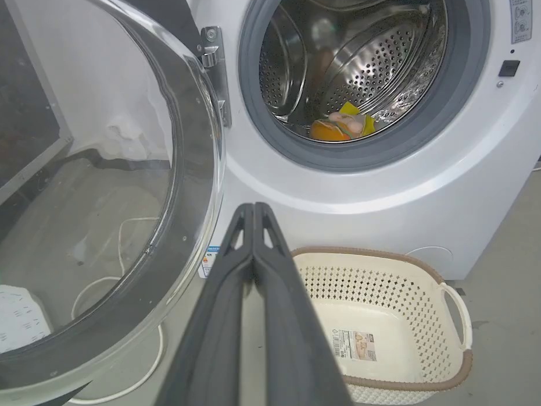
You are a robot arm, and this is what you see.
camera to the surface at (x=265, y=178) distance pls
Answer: 0.510 meters.
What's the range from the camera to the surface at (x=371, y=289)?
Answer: 0.612 meters.
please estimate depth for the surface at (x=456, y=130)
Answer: 0.444 meters.
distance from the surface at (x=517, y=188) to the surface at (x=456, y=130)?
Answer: 0.165 meters.
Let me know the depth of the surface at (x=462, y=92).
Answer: 0.408 meters.
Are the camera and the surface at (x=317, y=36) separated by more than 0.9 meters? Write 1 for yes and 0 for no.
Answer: 0
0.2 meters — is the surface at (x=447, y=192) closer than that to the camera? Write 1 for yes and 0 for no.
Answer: 0
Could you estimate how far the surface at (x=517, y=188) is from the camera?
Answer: 0.487 meters.
